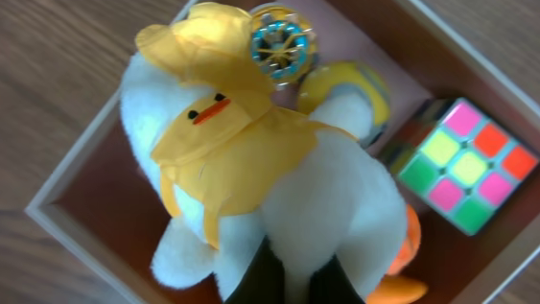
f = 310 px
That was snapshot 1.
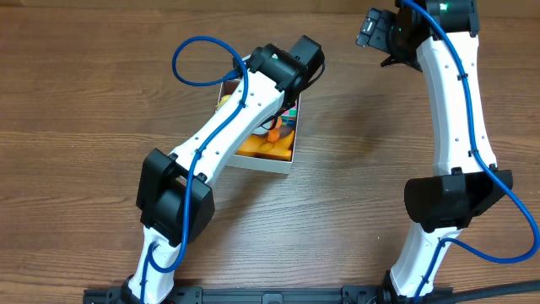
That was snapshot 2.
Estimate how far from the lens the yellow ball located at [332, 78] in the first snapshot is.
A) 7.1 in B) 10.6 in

A) 7.1 in

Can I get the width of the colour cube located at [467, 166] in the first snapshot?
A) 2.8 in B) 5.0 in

A) 2.8 in

